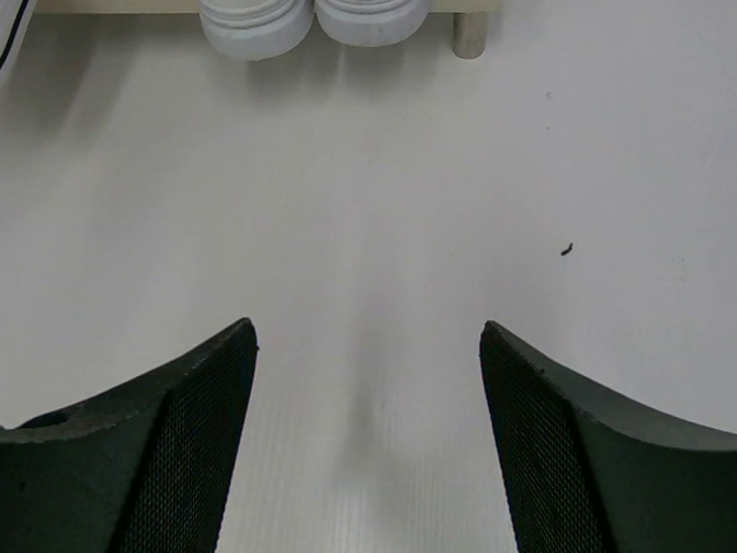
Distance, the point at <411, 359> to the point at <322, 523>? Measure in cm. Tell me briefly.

Around 10.5 cm.

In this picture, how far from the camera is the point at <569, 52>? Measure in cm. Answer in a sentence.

I'd say 36.3 cm.

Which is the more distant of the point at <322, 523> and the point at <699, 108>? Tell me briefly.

Probably the point at <699, 108>.

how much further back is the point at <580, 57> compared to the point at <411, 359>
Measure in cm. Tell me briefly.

About 5.8 cm.

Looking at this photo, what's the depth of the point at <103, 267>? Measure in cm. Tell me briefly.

34.2 cm, roughly.

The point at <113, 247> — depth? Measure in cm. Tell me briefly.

Looks like 34.7 cm.

